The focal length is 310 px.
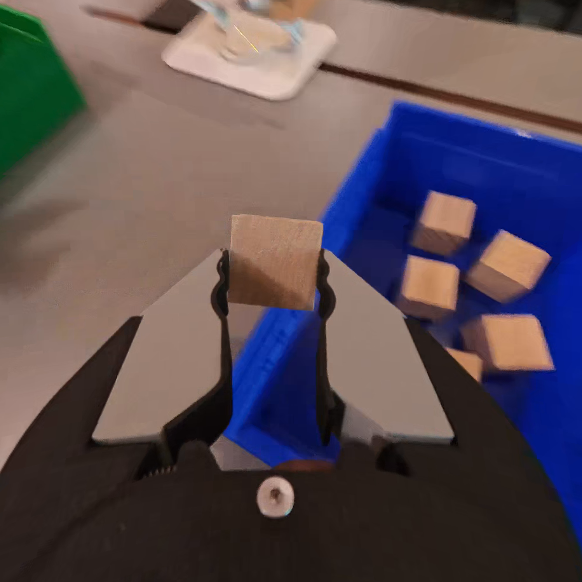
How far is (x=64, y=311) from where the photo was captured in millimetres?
315

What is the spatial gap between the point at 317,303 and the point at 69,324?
25.3 cm

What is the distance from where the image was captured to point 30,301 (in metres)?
0.321

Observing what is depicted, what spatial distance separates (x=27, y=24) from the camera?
35.9cm

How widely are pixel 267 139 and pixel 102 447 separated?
0.397 meters

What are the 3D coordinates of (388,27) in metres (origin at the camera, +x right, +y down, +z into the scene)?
(0.141, -0.388, 0.456)

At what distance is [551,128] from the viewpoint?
0.369 m

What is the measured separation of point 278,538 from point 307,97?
471 millimetres

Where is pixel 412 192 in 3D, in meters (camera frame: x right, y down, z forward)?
(0.123, -0.101, 0.324)

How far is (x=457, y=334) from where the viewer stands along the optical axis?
289 millimetres

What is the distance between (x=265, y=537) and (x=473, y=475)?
3.9 centimetres

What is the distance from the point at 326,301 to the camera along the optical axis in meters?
0.106

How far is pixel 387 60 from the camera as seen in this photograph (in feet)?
1.409

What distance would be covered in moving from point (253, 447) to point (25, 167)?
18.30 inches

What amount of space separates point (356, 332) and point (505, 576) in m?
0.053

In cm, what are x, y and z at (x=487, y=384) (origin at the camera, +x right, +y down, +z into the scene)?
(16.3, 7.7, 27.3)

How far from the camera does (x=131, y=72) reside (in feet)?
1.495

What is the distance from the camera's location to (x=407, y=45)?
438 mm
